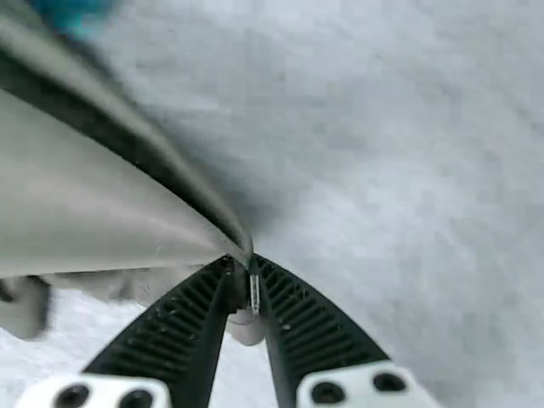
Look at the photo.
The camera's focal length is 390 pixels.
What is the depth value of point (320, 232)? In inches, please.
9.3
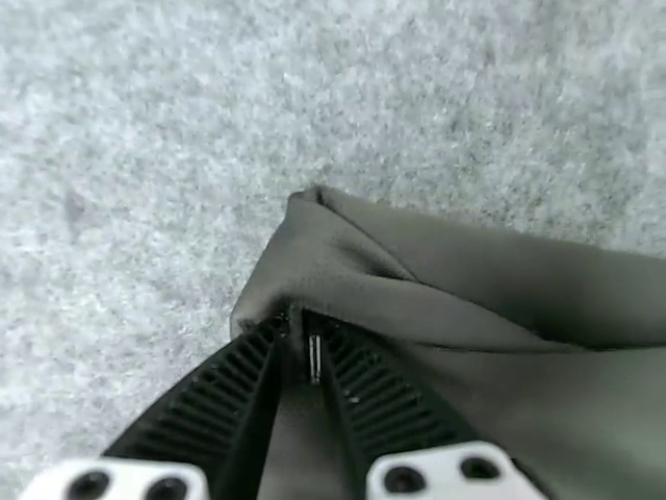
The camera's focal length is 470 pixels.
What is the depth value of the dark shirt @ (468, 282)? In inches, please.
4.8
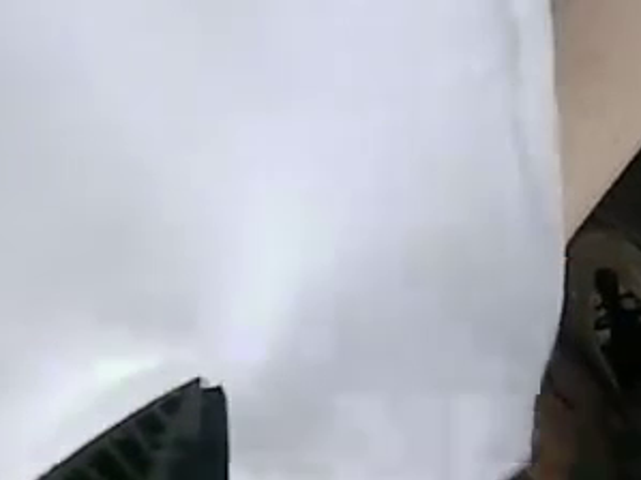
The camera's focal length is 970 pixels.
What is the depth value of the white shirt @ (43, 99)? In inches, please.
5.3
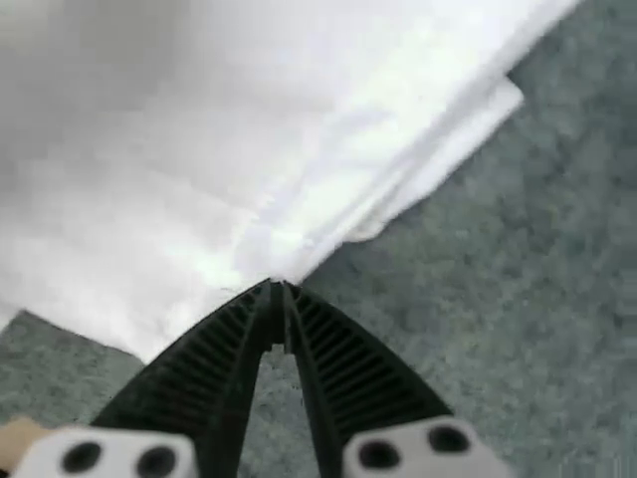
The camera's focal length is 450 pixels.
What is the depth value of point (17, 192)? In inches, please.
5.1
